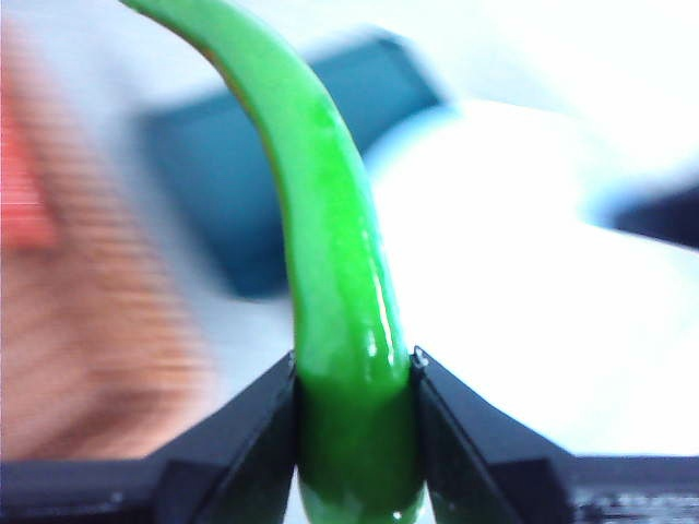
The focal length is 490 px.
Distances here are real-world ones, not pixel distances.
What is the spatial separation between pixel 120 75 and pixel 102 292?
18.5 cm

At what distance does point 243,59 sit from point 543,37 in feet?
1.784

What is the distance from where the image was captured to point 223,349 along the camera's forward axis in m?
0.331

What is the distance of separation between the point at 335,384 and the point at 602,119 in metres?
0.560

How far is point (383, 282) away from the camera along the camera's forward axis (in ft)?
0.375

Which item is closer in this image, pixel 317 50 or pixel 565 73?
pixel 317 50

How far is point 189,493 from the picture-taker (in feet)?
0.208

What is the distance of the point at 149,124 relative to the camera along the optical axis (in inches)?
14.35

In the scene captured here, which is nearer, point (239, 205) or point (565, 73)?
point (239, 205)

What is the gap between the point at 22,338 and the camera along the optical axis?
0.930 ft

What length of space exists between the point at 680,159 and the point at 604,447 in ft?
1.202

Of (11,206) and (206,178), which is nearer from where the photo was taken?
(11,206)

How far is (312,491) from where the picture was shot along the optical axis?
0.110m

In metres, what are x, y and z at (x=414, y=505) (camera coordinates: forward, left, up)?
(0.108, -0.012, -0.053)

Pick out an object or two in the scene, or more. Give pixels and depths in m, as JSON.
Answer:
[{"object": "glossy green pepper", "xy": [340, 296], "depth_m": 0.110}]

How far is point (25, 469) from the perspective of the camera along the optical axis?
0.056m

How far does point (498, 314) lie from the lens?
414mm

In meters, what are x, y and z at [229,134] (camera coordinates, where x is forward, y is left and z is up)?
(0.384, 0.099, 0.099)
